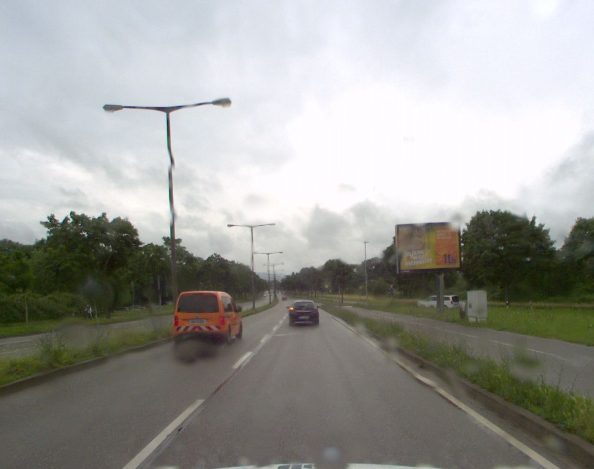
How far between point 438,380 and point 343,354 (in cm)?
390

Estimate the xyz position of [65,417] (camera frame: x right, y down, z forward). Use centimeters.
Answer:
(-306, 239, 560)

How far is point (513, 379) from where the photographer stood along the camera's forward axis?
5740 millimetres

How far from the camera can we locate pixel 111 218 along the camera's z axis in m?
41.2

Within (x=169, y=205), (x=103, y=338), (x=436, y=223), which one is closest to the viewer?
(x=103, y=338)

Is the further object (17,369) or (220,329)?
(220,329)

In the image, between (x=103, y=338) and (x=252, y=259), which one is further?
(x=252, y=259)

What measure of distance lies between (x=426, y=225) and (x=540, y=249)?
32.0 meters

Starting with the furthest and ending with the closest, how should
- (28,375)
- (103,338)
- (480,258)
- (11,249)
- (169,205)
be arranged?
(480,258)
(11,249)
(169,205)
(103,338)
(28,375)

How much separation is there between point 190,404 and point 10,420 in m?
2.20

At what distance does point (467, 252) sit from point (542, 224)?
8.64m

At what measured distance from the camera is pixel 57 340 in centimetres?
917

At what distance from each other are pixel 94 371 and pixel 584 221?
51.4m

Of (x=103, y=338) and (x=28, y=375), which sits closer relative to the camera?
(x=28, y=375)

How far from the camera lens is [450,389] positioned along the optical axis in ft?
22.0

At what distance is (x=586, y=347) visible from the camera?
9.39 metres

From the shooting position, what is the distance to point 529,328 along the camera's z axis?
13319 mm

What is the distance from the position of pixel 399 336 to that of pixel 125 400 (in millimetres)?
8666

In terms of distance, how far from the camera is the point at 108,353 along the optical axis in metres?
11.1

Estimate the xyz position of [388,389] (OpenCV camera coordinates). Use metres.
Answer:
(1.48, 2.47, 6.81)

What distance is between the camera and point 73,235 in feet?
131

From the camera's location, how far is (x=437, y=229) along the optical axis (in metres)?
25.8

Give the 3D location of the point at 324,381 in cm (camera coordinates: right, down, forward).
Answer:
(51, 263, 768)
